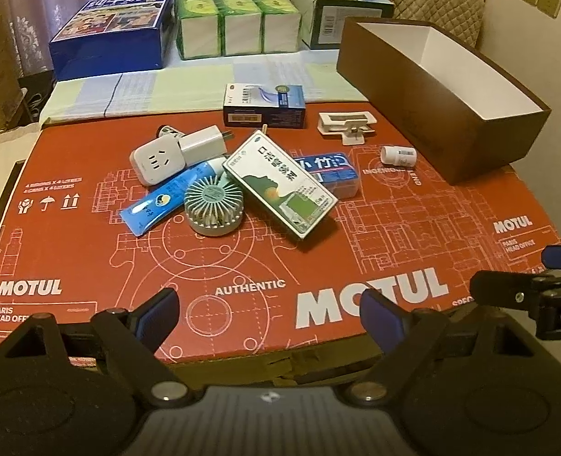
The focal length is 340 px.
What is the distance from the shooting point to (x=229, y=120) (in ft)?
1.560

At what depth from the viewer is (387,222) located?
39.6 centimetres

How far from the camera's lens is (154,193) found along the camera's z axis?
0.381m

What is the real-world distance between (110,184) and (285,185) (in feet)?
0.743

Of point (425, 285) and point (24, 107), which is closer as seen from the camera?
point (425, 285)

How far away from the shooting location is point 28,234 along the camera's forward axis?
1.083 ft

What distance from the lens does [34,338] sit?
7.5 centimetres

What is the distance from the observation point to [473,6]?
79.3 cm

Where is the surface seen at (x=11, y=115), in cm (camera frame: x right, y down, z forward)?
(-104.5, -42.3, 96.3)

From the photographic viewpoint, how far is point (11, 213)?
1.131 feet

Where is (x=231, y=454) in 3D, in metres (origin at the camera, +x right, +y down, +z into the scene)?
(-0.008, 0.037, 0.046)

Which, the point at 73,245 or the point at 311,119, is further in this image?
the point at 311,119

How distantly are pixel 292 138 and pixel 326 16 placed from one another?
1.157 feet

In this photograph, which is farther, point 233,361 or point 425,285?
point 425,285

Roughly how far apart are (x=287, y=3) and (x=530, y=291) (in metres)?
0.708

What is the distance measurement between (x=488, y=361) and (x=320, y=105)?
53.2 cm

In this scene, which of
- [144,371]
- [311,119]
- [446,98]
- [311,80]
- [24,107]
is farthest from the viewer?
[24,107]

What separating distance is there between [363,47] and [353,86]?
8.4 centimetres

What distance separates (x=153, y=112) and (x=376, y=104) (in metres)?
0.374

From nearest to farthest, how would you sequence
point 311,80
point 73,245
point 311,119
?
point 73,245, point 311,119, point 311,80

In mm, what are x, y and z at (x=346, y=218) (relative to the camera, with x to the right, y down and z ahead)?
(77, -11, 394)

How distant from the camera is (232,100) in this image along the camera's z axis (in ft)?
1.518

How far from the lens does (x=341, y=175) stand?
39.4 centimetres
